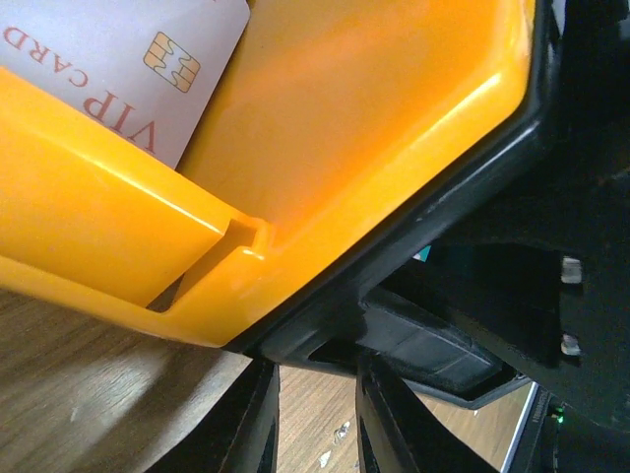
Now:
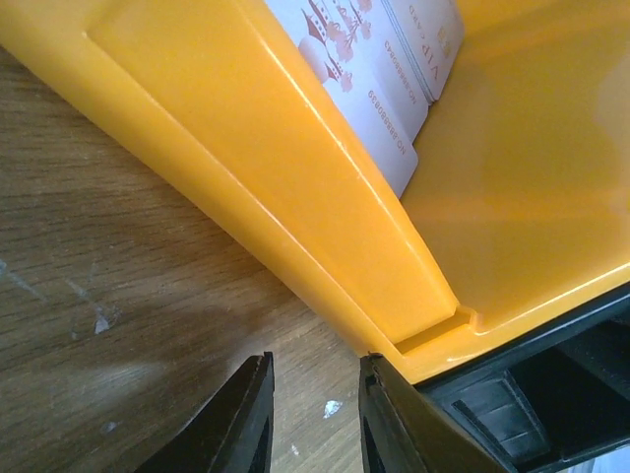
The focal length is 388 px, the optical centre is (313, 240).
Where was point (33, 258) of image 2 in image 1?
out of view
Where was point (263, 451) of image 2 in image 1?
on the gripper
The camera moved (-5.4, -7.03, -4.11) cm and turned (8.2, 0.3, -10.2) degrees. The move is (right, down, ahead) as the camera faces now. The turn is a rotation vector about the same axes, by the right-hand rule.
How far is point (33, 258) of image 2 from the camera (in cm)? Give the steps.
Same point in image 1: out of view, so can't triangulate
Depth by eye ≈ 6.9 cm
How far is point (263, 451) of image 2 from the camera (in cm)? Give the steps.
Same point in image 1: it moves with the camera, so can't triangulate
Depth by eye ≈ 8.8 cm
